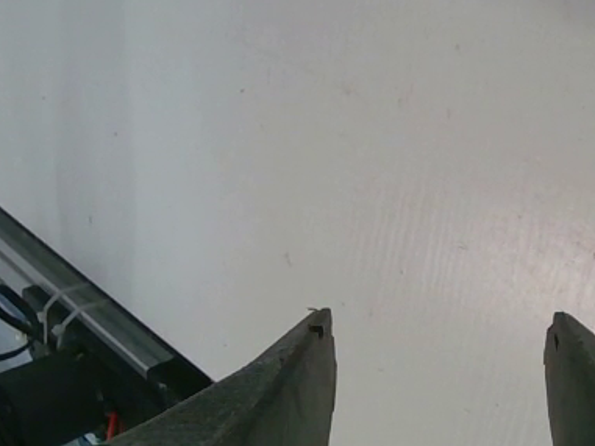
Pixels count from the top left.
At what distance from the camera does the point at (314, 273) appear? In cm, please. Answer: 32.2 cm
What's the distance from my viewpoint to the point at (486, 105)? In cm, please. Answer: 22.8 cm
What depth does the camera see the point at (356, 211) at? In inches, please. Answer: 11.4 in
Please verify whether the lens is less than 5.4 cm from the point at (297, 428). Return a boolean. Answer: false
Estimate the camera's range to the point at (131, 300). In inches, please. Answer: 18.5 in
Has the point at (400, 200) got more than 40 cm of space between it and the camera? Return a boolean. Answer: false
